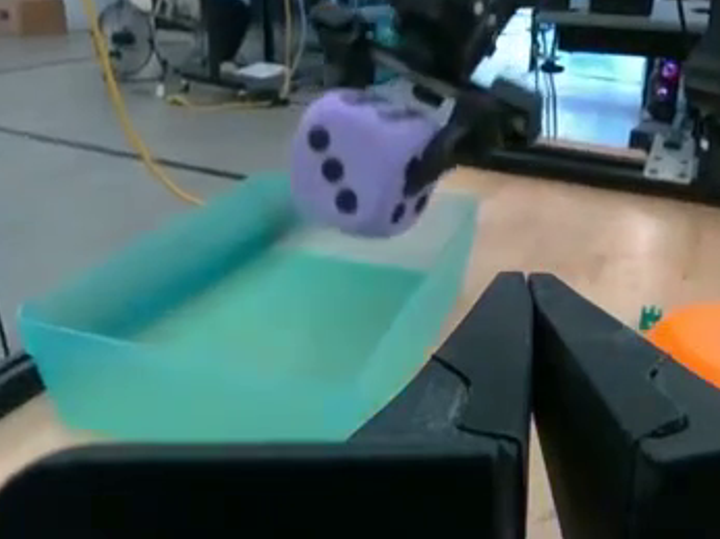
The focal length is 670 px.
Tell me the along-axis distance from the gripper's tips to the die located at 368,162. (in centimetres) 31
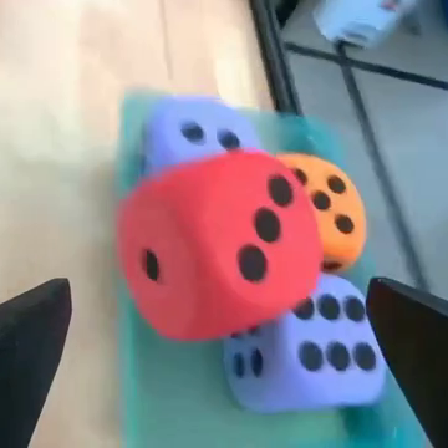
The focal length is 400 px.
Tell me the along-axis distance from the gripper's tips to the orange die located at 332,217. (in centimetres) 17
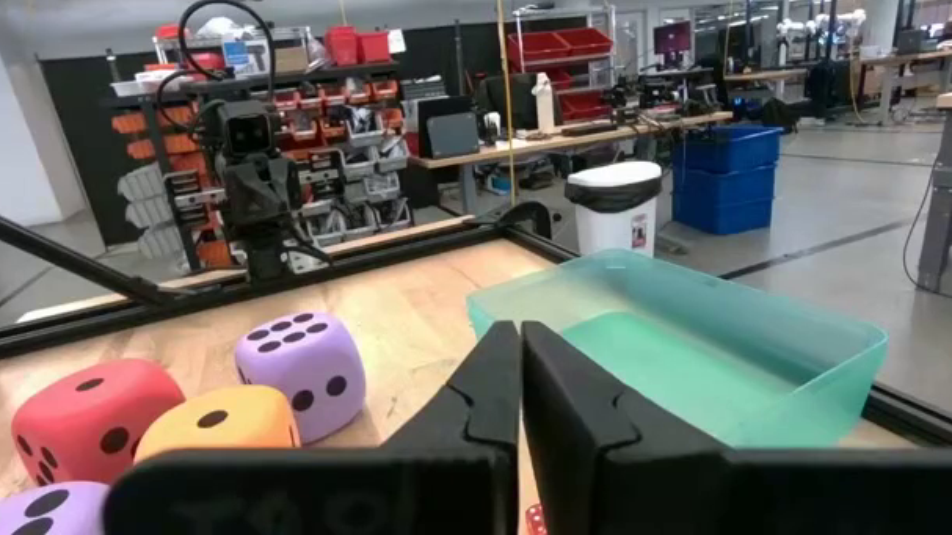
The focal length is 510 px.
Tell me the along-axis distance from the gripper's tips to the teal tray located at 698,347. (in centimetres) 29
